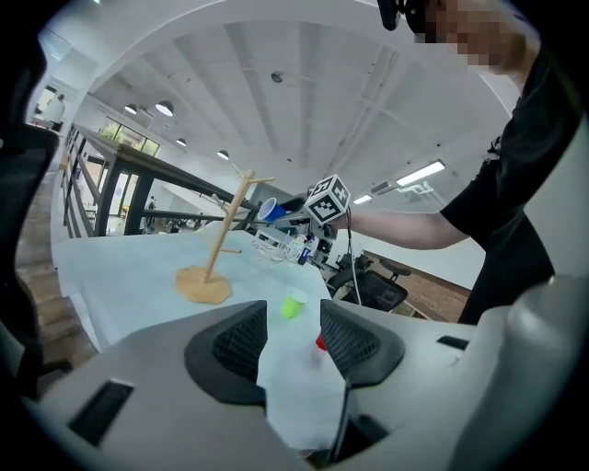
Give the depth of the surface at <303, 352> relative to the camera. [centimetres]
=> It's 28.1cm away.
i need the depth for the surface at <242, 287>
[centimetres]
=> Roughly 43.8cm from the viewpoint.
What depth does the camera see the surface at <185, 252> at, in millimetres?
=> 438mm from the camera.
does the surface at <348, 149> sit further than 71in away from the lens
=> yes
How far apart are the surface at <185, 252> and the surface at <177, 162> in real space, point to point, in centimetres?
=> Close to 843.0cm.
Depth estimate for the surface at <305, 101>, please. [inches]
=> It's 98.6in away.
